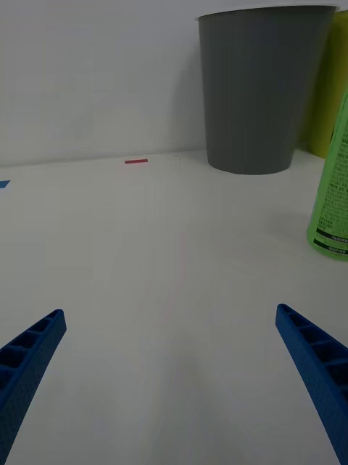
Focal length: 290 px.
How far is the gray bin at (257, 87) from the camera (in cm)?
41.0
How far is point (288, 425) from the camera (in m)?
0.149
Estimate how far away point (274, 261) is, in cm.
27.8
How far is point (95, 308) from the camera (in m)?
0.234
